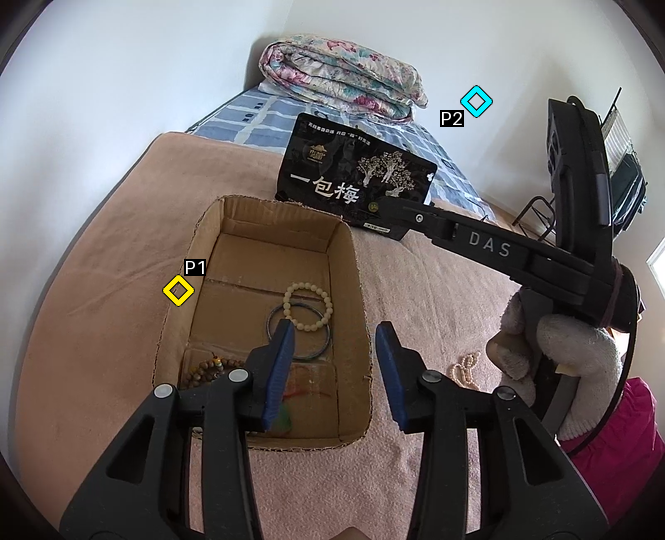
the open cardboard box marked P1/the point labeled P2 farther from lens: point labeled P2
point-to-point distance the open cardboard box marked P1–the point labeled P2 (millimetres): 1887
